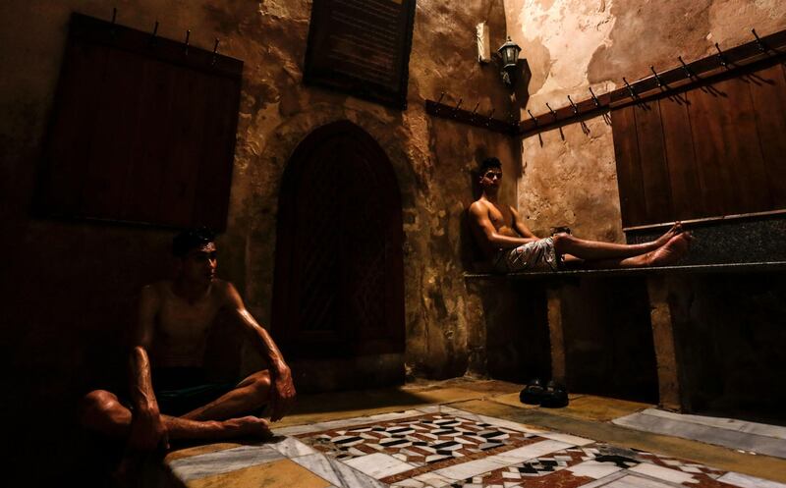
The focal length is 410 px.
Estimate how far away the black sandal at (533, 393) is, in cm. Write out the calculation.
Opposite edges: (535, 378), (535, 405)
Physical size ≈ 21.7 cm
Size in the image = 405 - 378 = 27 px
Distance = focal length · physical size / size in the image = 410 · 21.7 / 27 = 329.5 cm
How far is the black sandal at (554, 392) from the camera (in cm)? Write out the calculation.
Opposite edges: (540, 397), (568, 397)
Physical size ≈ 22.5 cm
Size in the image = 568 - 540 = 28 px
Distance = focal length · physical size / size in the image = 410 · 22.5 / 28 = 329.5 cm
